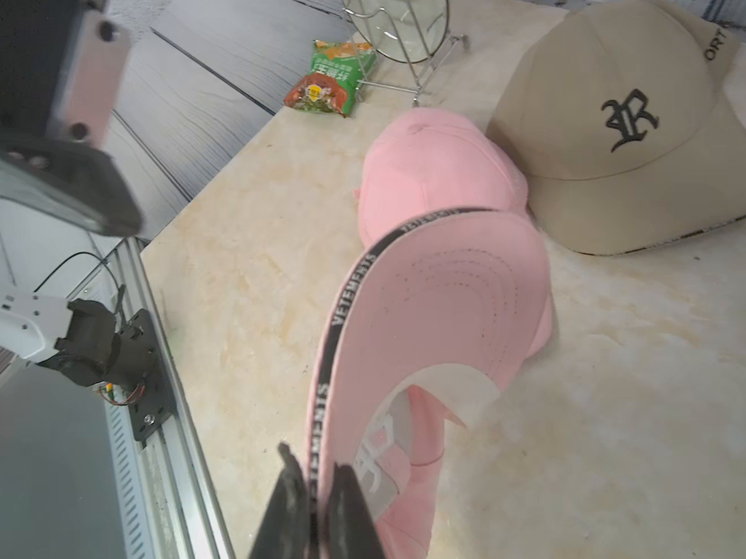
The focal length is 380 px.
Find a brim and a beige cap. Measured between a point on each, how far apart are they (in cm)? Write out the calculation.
Brim: at (711, 181), depth ≈ 30.9 cm
Beige cap: at (620, 130), depth ≈ 32.3 cm
Difference in the image plane ≈ 7.5 cm
Depth difference = 32.3 - 30.9 = 1.4 cm
Total distance = sqrt(difference in the image plane^2 + depth difference^2) = sqrt(7.5^2 + 1.4^2) = 7.6 cm
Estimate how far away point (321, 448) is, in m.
0.081
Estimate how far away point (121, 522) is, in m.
0.477
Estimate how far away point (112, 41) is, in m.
0.150
